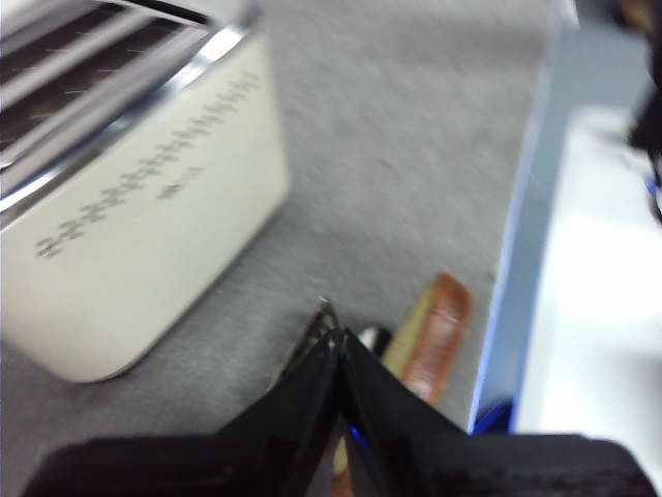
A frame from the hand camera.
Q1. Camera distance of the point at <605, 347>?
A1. Approximately 0.338 metres.

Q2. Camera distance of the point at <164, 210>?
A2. Approximately 0.294 metres.

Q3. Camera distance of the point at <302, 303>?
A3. Approximately 0.375 metres.

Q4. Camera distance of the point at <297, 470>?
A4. Approximately 0.073 metres.

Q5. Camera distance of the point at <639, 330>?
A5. Approximately 0.344 metres.

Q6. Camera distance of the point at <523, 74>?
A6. Approximately 0.534 metres.

